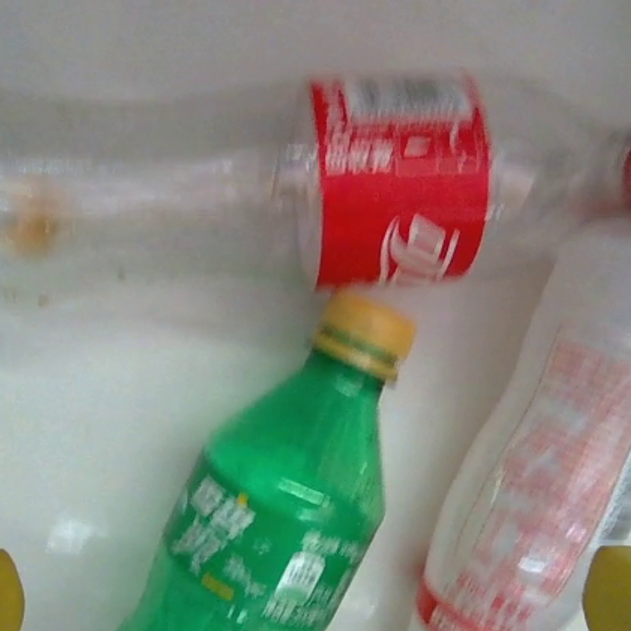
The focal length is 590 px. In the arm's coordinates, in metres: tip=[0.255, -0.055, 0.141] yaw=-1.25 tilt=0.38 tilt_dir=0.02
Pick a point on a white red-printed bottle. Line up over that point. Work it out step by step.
White red-printed bottle: at (576, 465)
Going straight down, the gripper lands at: (270, 461)
Gap right in the image ≈ 0.089 m
Gap up in the image ≈ -0.004 m
Image right, in the arm's axes = (cos(yaw), sin(yaw)) = (cos(-1.25), sin(-1.25)) = (0.315, -0.949)
Image up, in the arm's axes = (-sin(yaw), cos(yaw)) = (0.949, 0.315)
Move = gap right × image right + gap up × image up = 0.089 × (0.315, -0.949) + (-0.004) × (0.949, 0.315) = (0.024, -0.086) m
Goal = tip + move = (0.255, -0.055) + (0.024, -0.086) = (0.279, -0.141) m
Length of the move = √(0.024² + (-0.086)²) = 0.089 m
Already lined up (within 0.02 m)? 0.089 ≥ 0.02, so no
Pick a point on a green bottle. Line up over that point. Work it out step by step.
Green bottle: at (276, 570)
Going straight down, the gripper lands at: (270, 461)
Gap right in the image ≈ 0.001 m
Gap up in the image ≈ -0.029 m
Image right, in the arm's axes = (cos(yaw), sin(yaw)) = (cos(-1.25), sin(-1.25)) = (0.315, -0.949)
Image up, in the arm's axes = (-sin(yaw), cos(yaw)) = (0.949, 0.315)
Move = gap right × image right + gap up × image up = 0.001 × (0.315, -0.949) + (-0.029) × (0.949, 0.315) = (-0.027, -0.010) m
Goal = tip + move = (0.255, -0.055) + (-0.027, -0.010) = (0.228, -0.065) m
Length of the move = √((-0.027)² + (-0.010)²) = 0.029 m
Already lined up (within 0.02 m)? 0.029 ≥ 0.02, so no
